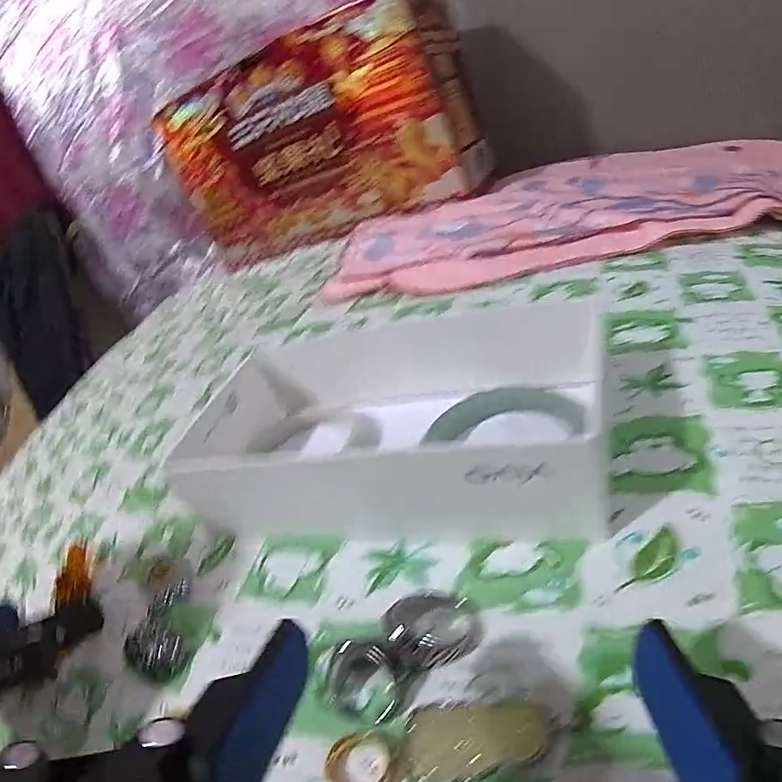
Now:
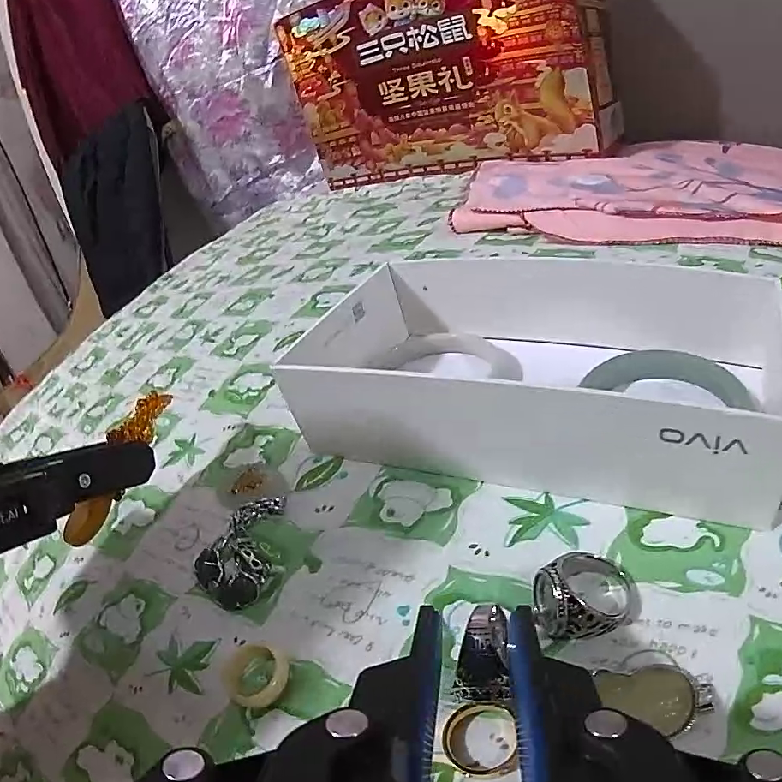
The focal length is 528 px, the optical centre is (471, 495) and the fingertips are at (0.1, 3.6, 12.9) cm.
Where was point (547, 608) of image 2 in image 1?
[396, 646]
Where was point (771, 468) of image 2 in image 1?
[581, 486]
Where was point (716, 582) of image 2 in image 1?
[553, 599]
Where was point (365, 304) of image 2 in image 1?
[237, 395]
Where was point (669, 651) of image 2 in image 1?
[509, 669]
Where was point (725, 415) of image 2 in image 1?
[525, 448]
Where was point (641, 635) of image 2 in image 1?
[484, 658]
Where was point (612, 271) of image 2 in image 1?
[453, 324]
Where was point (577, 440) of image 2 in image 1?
[407, 493]
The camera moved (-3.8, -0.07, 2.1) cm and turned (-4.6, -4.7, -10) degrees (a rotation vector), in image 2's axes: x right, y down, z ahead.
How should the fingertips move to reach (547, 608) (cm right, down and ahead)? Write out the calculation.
In image 1: (396, 646)
Lens distortion: small
Corrected for the turn = (396, 646) rotated by (4.6, 4.7, 10) degrees = (420, 589)
Shift in x = 420 - 547 = -127 px
Pixels from centre = 420 - 471 = -51 px
Depth = (focal length × move right - pixels from centre × move ahead) / shift = (528 × (-3.8) - (-51) × 2.1) / (-127) = (-2006.4 - (-107.1)) / (-127) = -1899.3 / (-127) = 15.0 cm
Right of the camera = (x - centre x) × depth / focal length = (547 - 471) × 15.0 / 528 = 2.2 cm
Down from the camera = (y - centre y) × depth / focal length = (608 - 495) × 15.0 / 528 = 3.2 cm
From the fingertips = (right, down, depth) - fingertips = (2.2, 3.2, 15.0) - (0.1, 3.6, 12.9) = (2.1, -0.4, 2.1) cm
Would the fingertips close on that exact spot? no
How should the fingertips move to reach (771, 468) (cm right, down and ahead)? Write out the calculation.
In image 1: (581, 486)
Lens distortion: too large to triangulate
Estimated depth ≈ 13.3 cm
Right of the camera ≈ 8.6 cm
Down from the camera ≈ -0.8 cm
From the fingertips = (right, down, depth) - fingertips = (8.6, -0.8, 13.3) - (0.1, 3.6, 12.9) = (8.5, -4.4, 0.4) cm
Would the fingertips close on that exact spot? no
